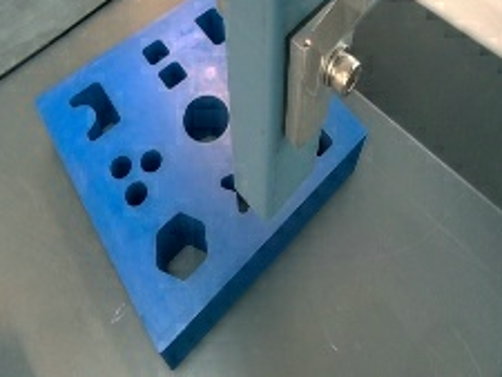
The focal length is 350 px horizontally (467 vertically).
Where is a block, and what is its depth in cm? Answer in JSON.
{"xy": [141, 132], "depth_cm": 31.9}
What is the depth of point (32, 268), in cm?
31.4
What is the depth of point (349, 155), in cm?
32.0
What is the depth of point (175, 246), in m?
0.308
